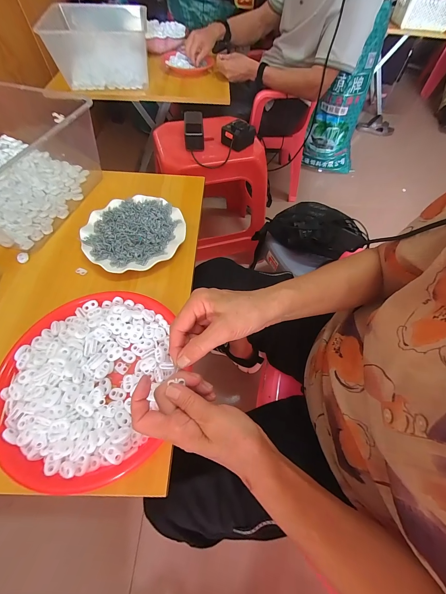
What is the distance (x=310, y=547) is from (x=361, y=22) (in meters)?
1.150

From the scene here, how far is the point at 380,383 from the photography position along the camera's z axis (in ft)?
0.853

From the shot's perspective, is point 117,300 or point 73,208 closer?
point 117,300

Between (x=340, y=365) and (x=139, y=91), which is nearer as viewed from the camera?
(x=340, y=365)

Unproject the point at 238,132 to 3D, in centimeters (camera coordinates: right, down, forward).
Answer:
(4.3, -45.5, 66.4)

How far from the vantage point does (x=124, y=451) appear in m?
0.294

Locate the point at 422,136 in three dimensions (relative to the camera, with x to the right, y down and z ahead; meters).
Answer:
(1.343, -1.078, 1.571)

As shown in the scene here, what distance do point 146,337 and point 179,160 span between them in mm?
539

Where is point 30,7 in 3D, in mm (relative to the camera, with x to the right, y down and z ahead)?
(-767, -1163, 974)

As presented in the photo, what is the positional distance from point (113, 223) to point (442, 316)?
503mm

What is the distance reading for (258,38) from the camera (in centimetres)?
97.2

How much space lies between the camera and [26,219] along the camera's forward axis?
479 millimetres

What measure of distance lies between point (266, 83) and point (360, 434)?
1033 millimetres

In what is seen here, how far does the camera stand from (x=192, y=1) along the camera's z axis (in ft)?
3.484

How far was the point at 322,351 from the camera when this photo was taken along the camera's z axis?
0.387 metres

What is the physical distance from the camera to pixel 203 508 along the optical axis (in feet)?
1.046

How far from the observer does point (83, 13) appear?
76.9 centimetres

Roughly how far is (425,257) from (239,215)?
1.014 metres

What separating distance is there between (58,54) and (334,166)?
1.254 meters

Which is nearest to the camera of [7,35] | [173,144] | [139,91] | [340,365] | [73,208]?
[340,365]

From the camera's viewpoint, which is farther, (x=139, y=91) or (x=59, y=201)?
(x=139, y=91)

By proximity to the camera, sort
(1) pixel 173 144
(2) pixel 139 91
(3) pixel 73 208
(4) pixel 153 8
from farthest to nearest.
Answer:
(4) pixel 153 8
(2) pixel 139 91
(1) pixel 173 144
(3) pixel 73 208

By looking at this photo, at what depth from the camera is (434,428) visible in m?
0.189
